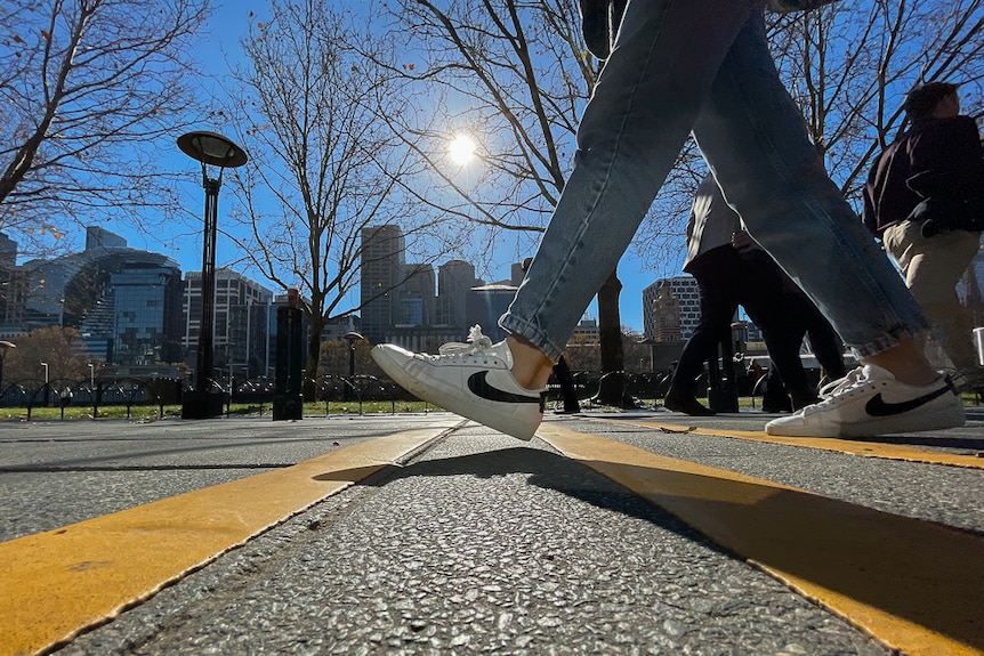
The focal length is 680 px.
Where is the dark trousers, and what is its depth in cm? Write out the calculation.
Pixel: (760, 307)
Endpoints: (712, 249), (795, 398)
Size in pixels = sqrt((795 - 712)^2 + (398 - 249)^2) = 171 px
Actual size ≈ 103.0 cm
Depth = focal length * actual size / size in pixels = 680 * 103.0 / 171 = 409.6 cm
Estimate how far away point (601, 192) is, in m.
1.716
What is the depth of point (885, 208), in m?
3.599
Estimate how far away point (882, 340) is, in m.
1.859
